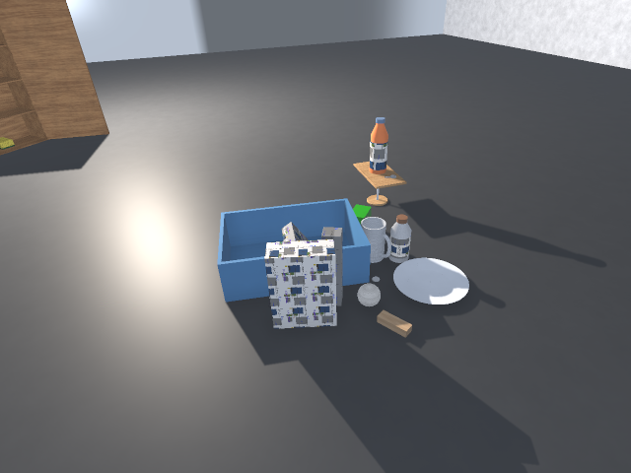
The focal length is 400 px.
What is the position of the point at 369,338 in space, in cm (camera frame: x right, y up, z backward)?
(12.1, -23.1, -89.3)

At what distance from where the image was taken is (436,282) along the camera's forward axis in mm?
1041

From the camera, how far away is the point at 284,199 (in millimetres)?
1477

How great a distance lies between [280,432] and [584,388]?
1.931 feet

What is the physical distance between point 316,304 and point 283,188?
0.76 meters

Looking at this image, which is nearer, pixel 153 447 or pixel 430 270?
pixel 153 447

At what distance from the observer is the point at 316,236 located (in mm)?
1252

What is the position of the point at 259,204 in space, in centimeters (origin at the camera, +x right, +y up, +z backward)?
(-20.5, 11.8, -145.2)

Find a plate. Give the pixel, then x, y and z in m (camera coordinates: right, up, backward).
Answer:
[431,281], at (0.306, -0.119, -1.045)

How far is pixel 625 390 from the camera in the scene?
2.489 feet

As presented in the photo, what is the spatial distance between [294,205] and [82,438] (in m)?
0.75

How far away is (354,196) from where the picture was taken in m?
1.48

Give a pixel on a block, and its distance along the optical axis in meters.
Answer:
[394, 323], 0.901 meters

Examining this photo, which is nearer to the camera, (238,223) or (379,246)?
(379,246)

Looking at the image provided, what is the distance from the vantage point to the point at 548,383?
2.552ft

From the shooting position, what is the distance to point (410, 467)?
25.81 inches

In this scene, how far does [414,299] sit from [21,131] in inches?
93.37

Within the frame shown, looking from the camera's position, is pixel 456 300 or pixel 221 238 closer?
pixel 456 300

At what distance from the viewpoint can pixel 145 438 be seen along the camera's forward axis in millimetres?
716

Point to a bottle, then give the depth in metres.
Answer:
[379,148], 1.310 metres
